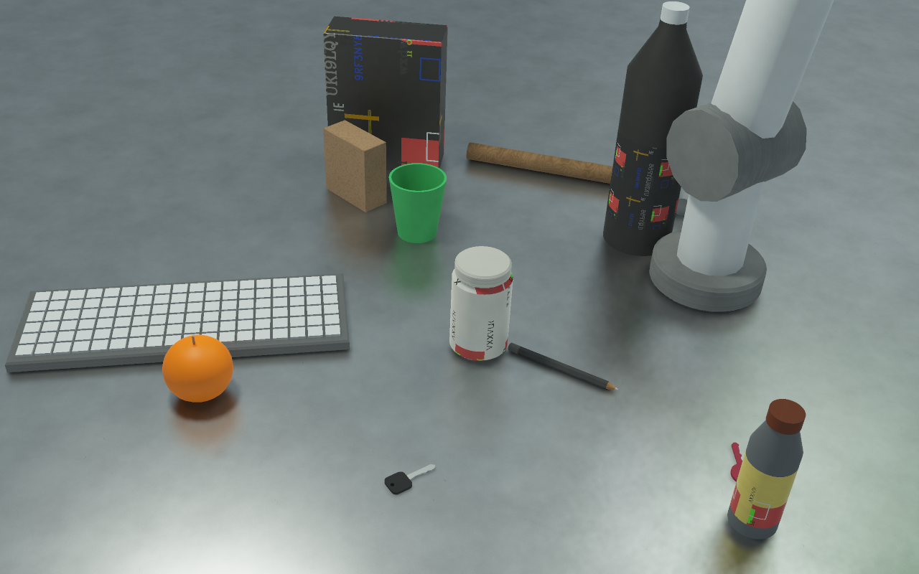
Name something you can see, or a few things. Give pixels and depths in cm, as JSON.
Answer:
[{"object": "cup", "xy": [417, 204], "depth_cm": 120.2}, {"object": "jar", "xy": [480, 303], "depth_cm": 100.9}]

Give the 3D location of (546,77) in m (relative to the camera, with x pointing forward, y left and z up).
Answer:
(1.677, -0.149, 0.363)

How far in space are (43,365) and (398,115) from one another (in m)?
0.58

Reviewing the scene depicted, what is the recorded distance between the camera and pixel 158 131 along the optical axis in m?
1.47

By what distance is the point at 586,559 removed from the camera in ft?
2.80

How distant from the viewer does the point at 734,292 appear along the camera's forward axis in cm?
113.1

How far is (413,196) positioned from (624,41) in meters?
0.80

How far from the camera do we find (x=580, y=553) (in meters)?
0.86

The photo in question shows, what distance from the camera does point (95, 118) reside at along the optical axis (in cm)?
149.2

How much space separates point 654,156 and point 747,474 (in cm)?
44.4

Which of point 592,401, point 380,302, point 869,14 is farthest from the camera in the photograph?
point 869,14

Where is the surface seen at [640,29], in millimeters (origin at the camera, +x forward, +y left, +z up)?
(1870, -349, 496)

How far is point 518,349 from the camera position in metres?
1.07

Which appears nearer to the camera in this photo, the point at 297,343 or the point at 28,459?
the point at 28,459

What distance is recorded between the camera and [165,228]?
125.3 cm

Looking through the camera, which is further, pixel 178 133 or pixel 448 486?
pixel 178 133

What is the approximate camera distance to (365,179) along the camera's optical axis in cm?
127.2

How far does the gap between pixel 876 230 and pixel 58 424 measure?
3.421ft
